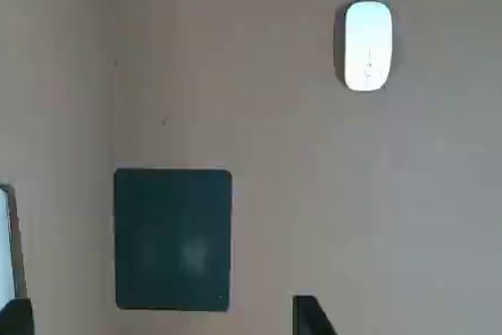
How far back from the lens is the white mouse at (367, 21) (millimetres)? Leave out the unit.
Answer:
553
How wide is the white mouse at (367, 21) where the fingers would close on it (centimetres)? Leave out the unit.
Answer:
6.0
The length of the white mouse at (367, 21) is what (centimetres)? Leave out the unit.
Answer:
11.3
